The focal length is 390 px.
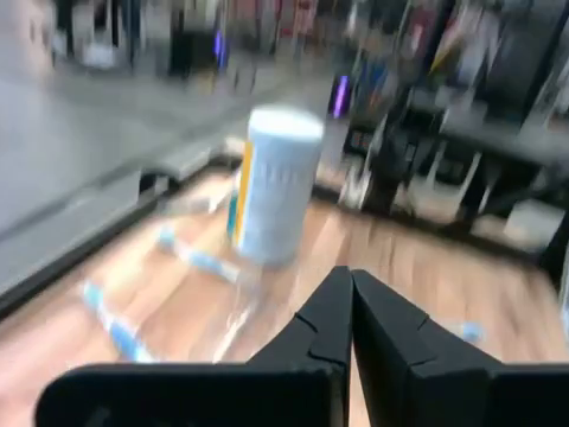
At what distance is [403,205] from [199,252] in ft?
1.243

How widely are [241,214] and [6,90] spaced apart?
9.862 feet

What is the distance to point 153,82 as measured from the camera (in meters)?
3.346

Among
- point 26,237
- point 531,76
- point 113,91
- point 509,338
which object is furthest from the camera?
point 113,91

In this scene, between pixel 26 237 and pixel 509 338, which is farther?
pixel 26 237

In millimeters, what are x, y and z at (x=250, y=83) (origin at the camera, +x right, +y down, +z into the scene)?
(-315, -1239, 3710)

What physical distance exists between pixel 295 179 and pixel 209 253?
0.150 meters

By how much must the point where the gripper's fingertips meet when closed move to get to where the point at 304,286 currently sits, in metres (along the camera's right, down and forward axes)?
(0.007, 0.073, 0.381)

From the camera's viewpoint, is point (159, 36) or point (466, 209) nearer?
point (466, 209)

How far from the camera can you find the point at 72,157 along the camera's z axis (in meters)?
2.225

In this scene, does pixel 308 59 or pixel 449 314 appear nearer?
pixel 449 314

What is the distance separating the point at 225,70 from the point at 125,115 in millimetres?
1467

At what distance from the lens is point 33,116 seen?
8.314 feet

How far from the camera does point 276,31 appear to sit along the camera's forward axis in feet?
12.931

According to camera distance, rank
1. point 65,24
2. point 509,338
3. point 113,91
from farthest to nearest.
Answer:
point 65,24
point 113,91
point 509,338

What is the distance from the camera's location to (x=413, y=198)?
71.6 cm

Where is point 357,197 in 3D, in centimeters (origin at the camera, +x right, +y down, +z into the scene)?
(13.3, -2.9, 68.7)

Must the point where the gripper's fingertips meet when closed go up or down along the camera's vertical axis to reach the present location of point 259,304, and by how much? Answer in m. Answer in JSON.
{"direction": "down", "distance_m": 0.087}

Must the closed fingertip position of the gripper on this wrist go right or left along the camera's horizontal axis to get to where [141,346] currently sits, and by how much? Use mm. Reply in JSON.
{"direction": "left", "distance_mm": 159}

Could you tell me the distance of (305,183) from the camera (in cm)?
52.4

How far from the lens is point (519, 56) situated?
994 millimetres

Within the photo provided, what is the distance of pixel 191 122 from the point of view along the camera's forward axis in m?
2.823

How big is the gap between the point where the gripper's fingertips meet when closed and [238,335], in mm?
335

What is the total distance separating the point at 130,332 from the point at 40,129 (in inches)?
97.99

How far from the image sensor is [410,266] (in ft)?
1.813

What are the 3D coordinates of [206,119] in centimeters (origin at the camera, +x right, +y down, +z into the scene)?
(-57.3, -70.3, 292.5)

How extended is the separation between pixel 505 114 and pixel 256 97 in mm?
2618
